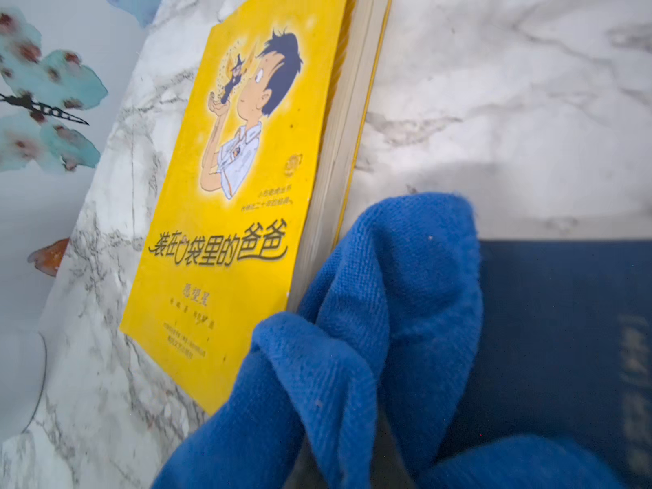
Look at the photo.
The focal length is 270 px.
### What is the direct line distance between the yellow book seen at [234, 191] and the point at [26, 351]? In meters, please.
Around 0.28 m.

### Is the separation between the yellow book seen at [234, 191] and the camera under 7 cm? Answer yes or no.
No.

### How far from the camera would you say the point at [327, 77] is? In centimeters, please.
About 12 cm from the camera.

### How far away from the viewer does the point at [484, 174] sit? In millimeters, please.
Around 103 mm.

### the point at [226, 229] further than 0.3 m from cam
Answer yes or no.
No.

